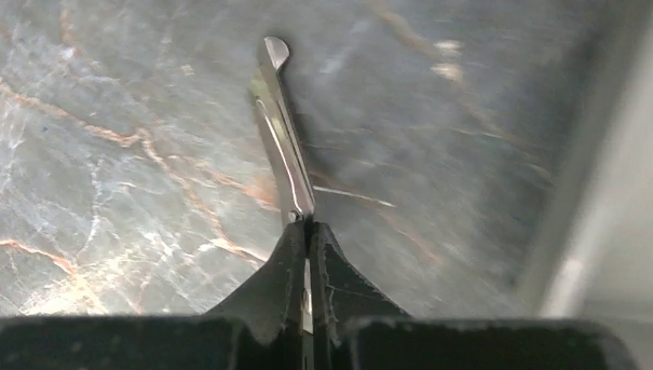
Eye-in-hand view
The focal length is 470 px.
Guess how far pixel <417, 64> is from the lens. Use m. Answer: 0.145 m, roughly.
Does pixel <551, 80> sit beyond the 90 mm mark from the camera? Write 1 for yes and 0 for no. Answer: 1
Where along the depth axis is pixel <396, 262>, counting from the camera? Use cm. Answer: The camera is 17.6 cm from pixel <396, 262>.
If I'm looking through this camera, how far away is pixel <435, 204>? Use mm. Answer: That's 165 mm.
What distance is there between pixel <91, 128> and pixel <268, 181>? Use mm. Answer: Approximately 63 mm.
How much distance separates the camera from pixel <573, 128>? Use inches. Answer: I'd estimate 6.0 in.
